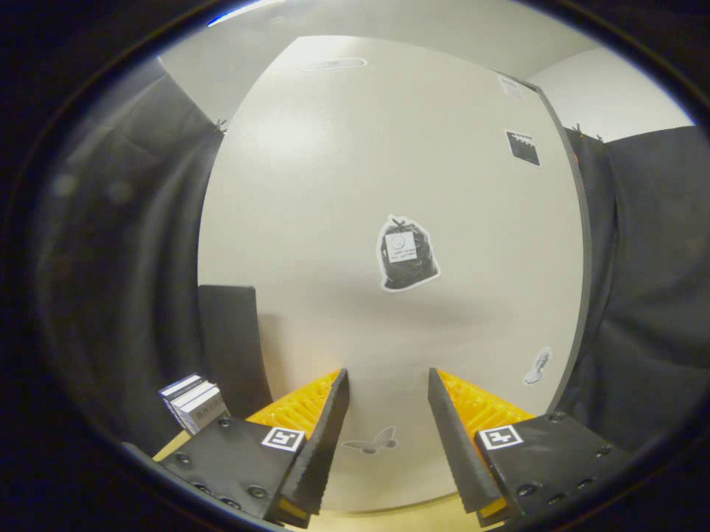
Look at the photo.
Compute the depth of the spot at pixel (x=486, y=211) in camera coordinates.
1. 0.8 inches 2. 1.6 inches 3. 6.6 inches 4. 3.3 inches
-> 3
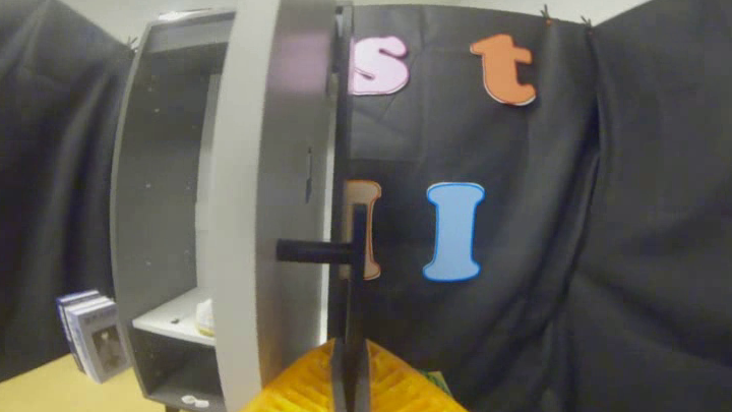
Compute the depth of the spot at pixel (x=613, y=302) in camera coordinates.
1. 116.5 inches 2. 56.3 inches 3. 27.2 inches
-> 3
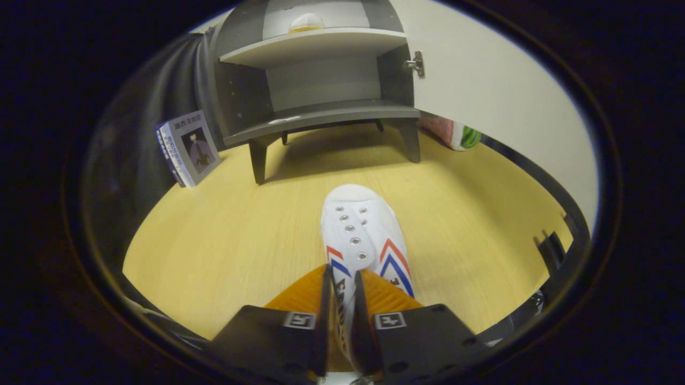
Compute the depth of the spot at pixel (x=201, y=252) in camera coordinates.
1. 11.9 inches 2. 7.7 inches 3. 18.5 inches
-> 2
